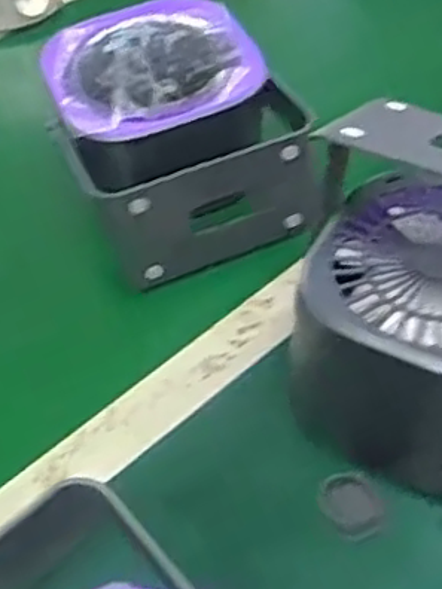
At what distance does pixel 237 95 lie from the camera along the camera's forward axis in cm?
56.1

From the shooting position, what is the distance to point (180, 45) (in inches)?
23.29

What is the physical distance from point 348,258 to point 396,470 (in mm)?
121

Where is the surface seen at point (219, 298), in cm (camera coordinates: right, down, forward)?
(-0.1, 0.3, 85.6)

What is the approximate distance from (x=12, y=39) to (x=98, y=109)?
336 mm

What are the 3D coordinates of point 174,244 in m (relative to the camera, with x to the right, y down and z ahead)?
(-0.030, -0.033, 0.569)

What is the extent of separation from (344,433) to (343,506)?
0.040m

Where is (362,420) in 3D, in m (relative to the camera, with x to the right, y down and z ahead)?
(0.077, 0.068, 0.470)

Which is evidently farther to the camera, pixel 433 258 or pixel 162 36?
pixel 162 36

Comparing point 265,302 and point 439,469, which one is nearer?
point 439,469

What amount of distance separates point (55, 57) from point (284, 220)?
195mm

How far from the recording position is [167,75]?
0.578 metres

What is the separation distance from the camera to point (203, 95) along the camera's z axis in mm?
561

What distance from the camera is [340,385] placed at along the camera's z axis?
47.0 centimetres

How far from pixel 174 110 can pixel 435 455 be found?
0.880ft

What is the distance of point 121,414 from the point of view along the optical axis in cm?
51.0

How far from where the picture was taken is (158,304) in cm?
87.1

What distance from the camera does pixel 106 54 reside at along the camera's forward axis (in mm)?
593

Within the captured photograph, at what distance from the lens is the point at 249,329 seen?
0.549 meters

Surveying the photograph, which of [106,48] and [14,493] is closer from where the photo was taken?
[14,493]

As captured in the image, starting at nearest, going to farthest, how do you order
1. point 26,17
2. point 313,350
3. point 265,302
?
point 313,350 → point 265,302 → point 26,17

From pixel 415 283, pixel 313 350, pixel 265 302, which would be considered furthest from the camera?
pixel 265 302

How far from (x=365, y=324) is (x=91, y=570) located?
0.619 feet
